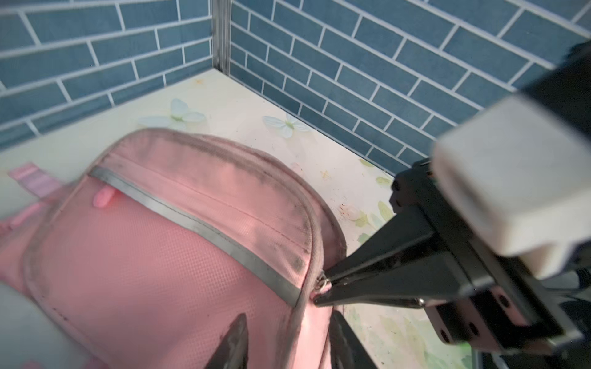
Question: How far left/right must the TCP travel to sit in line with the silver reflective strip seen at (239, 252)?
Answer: 3.5 centimetres left, approximately.

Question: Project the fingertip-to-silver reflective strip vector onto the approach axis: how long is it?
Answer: About 5.0 centimetres, forward only.

